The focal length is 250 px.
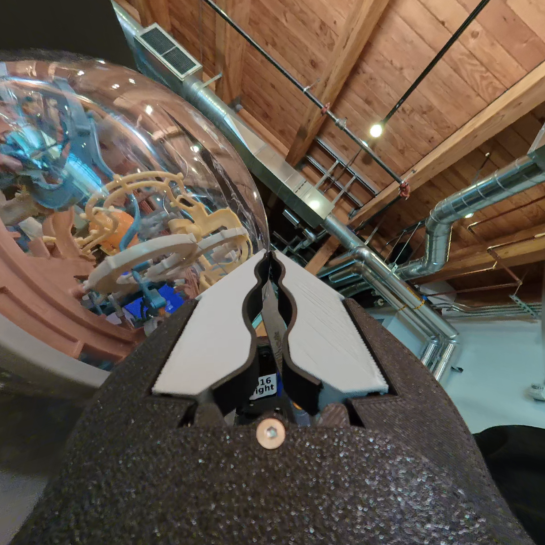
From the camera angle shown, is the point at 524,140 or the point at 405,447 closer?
the point at 405,447

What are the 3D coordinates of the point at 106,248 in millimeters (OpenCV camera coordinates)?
(-86, -12, 128)

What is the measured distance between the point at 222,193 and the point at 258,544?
0.156 m

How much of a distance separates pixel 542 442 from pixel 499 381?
9.432 ft

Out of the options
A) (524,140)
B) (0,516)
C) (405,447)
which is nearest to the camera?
(405,447)

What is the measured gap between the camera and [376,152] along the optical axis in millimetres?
2859

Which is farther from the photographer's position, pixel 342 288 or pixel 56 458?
pixel 342 288

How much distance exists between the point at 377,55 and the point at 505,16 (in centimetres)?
85.2

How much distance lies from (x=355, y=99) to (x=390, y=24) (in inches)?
24.42

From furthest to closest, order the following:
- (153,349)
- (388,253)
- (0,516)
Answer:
(388,253)
(0,516)
(153,349)

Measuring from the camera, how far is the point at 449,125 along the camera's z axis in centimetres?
223.4

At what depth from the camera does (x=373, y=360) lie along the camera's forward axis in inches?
2.83

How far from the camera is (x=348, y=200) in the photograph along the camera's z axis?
3693 mm

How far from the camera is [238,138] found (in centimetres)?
293.4

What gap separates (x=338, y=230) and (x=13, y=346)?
126.09 inches

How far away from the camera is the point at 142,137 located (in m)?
0.145

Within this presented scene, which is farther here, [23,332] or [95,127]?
[95,127]

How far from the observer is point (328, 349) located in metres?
0.075

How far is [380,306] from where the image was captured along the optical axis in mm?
3788

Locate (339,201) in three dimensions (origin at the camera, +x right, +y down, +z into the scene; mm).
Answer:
(999, -1068, 3731)

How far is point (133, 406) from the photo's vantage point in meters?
0.060

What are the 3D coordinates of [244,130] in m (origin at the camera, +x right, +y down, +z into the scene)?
(-0.341, -1.693, 2.975)

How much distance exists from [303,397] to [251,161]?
10.929 feet
